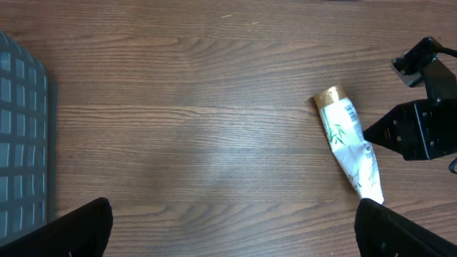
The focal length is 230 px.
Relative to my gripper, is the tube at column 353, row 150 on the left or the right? right
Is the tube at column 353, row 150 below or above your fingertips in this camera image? above
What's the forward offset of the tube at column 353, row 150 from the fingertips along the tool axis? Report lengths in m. 0.245 meters
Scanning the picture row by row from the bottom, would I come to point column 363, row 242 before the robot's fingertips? yes
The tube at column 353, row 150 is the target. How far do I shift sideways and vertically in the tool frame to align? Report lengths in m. right: 0.197 meters / down: 0.120 meters
